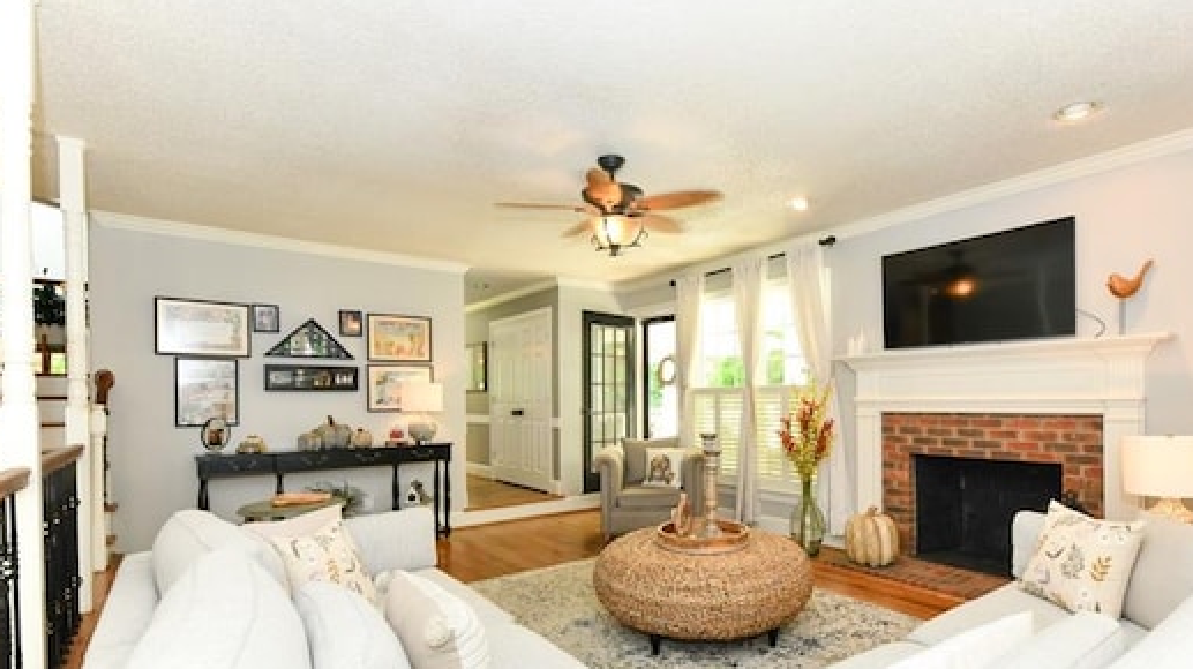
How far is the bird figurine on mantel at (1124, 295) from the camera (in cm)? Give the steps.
Edge pixels: (1151, 259), (1119, 333)
Actual size ≈ 42.5 cm
Size in pixels = sqrt((1151 - 1119)^2 + (333 - 259)^2) = 81 px
Focal length ≈ 610 px
Depth = focal length * actual size / size in pixels = 610 * 42.5 / 81 = 320.1 cm
